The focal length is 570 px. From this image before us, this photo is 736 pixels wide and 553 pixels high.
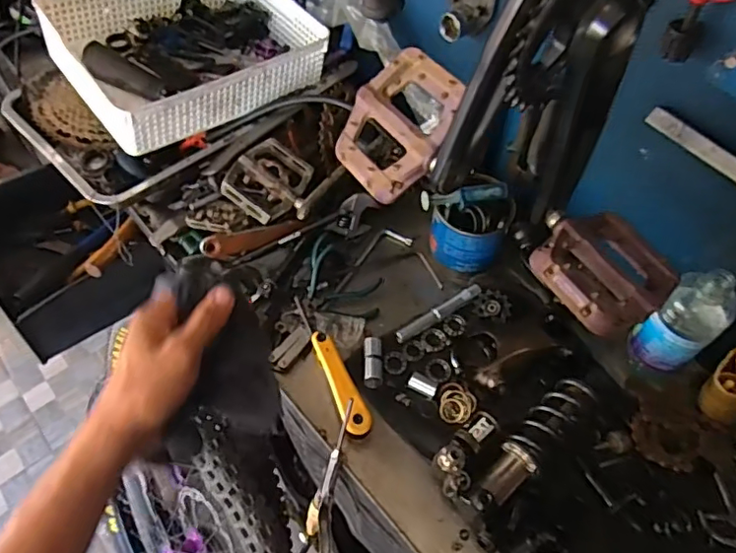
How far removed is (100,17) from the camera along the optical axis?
2.590 feet

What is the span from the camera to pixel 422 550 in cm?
57.3

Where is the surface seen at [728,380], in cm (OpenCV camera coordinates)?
(39.1, 11.3, 61.8)

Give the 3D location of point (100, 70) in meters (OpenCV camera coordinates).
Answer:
(-0.363, -0.279, 0.767)

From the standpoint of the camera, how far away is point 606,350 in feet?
2.375

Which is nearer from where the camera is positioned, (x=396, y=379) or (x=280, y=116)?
(x=396, y=379)

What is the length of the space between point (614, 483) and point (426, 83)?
1.510 ft

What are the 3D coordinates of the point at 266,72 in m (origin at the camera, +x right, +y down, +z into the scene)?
(-0.136, -0.272, 0.757)

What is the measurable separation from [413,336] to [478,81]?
1.328 ft

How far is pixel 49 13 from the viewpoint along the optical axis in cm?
74.2

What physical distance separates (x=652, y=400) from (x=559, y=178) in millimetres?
378

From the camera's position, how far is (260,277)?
0.728 meters

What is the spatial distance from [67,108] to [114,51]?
0.343ft

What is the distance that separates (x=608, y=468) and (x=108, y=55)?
0.824 metres

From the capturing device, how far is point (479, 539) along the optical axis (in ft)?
1.878

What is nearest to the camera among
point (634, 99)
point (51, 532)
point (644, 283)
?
point (51, 532)

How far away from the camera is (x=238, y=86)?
29.09 inches

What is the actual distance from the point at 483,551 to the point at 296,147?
0.557 metres

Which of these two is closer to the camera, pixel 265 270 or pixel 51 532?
pixel 51 532

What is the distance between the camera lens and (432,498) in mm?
607

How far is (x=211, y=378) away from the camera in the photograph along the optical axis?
0.462 meters

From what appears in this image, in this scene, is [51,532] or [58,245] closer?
[51,532]

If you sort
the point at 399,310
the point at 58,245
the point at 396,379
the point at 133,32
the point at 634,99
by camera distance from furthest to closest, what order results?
the point at 58,245
the point at 133,32
the point at 399,310
the point at 396,379
the point at 634,99
